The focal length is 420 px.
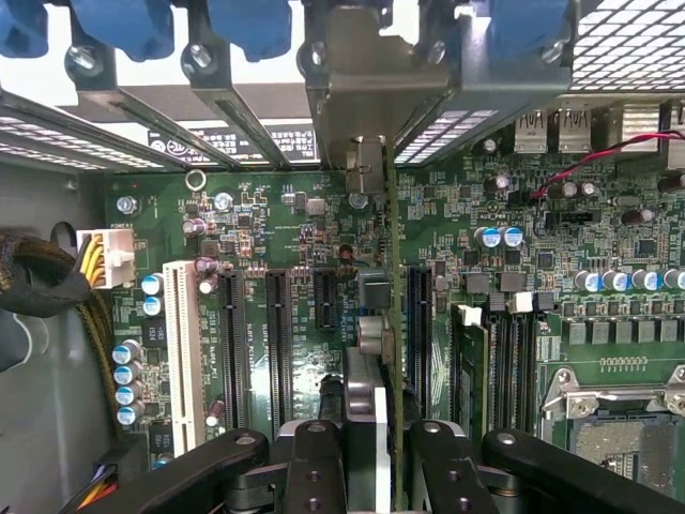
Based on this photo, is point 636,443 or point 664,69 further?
point 636,443

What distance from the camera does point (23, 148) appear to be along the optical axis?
11.9 cm

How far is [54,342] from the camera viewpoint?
159 mm

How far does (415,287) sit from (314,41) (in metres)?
0.122

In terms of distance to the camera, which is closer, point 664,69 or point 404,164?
point 664,69

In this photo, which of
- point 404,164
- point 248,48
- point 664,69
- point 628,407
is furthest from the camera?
point 628,407

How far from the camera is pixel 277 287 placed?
0.182 m

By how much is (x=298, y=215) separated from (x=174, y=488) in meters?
0.122

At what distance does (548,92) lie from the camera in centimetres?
7.6

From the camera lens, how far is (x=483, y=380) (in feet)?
0.525

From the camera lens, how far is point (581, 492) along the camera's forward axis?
0.260ft

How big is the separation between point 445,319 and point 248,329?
8.8 centimetres

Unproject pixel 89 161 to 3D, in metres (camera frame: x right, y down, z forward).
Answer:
(-0.086, -0.034, 0.142)

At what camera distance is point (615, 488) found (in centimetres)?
7.9

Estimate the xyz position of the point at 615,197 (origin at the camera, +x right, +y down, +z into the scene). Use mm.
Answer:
(121, -28, 185)

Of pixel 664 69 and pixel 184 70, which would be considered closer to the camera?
pixel 184 70

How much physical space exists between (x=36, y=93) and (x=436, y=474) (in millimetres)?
106

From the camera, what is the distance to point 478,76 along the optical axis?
0.242 feet

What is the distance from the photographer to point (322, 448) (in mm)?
94

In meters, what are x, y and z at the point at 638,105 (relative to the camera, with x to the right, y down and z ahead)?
(0.110, -0.058, 0.154)

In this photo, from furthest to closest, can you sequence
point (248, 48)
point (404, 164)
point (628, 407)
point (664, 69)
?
point (628, 407), point (404, 164), point (664, 69), point (248, 48)

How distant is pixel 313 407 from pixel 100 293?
10.4cm
